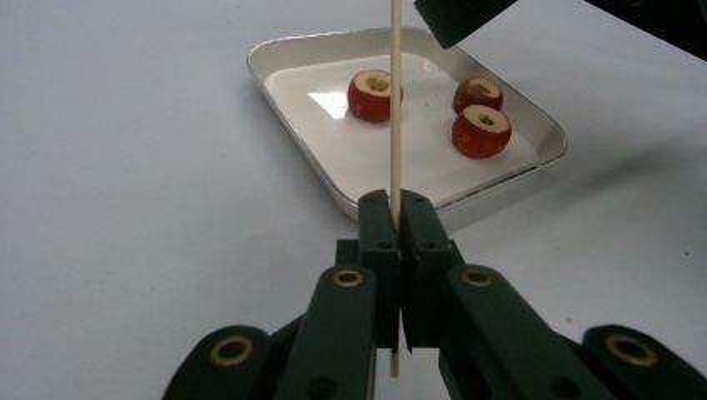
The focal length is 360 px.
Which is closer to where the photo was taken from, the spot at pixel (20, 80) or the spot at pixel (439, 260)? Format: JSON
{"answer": "spot at pixel (439, 260)"}
